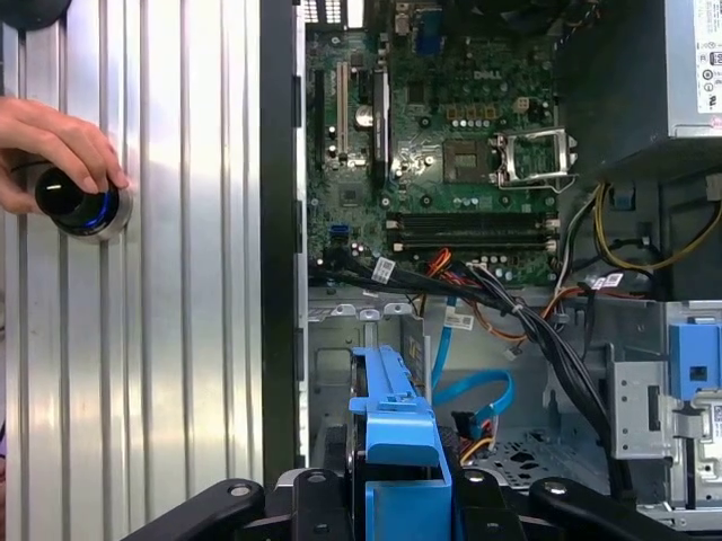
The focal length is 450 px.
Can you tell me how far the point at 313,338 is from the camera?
0.433m

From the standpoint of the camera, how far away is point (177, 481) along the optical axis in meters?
0.434

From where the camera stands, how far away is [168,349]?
1.431 ft

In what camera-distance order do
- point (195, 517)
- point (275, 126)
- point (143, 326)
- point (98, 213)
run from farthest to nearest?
point (143, 326)
point (98, 213)
point (275, 126)
point (195, 517)

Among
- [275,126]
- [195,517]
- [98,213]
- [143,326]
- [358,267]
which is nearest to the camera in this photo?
[195,517]

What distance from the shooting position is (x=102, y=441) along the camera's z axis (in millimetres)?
433

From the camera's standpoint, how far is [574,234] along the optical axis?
0.423 m

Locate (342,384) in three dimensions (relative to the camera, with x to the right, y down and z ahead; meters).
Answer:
(-0.015, 0.106, 0.433)

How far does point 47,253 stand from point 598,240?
0.524 meters

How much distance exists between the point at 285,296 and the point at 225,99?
0.276 m

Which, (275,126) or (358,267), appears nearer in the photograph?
(275,126)

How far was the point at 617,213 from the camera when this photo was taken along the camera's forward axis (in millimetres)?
436

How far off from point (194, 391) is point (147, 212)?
182 millimetres

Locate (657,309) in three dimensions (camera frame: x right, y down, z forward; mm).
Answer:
(195, 22, 289)

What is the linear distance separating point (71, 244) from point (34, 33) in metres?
0.214

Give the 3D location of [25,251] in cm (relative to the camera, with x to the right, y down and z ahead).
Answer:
(-32.8, -2.3, 43.6)

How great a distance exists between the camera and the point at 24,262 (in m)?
0.436

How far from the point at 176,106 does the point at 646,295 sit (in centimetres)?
47.2

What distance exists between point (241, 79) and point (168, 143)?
3.80 inches

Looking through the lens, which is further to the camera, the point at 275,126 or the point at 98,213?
the point at 98,213

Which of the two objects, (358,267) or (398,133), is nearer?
(358,267)

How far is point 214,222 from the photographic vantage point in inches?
17.29

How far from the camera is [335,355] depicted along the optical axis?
0.434 meters
